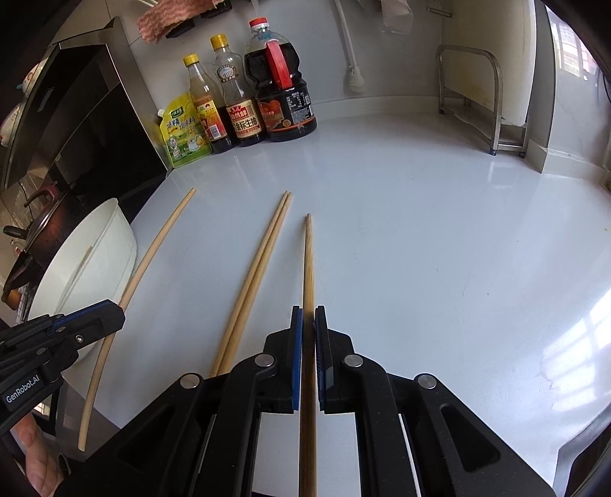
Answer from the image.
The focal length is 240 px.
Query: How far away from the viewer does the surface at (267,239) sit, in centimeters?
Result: 22.9 cm
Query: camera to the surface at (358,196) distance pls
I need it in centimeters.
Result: 24.5 cm
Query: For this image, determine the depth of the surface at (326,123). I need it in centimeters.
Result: 42.9 cm
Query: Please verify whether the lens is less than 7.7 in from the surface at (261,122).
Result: no
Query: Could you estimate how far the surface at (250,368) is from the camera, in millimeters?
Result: 73 mm
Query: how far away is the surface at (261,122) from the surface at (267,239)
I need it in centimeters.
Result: 32.2 cm
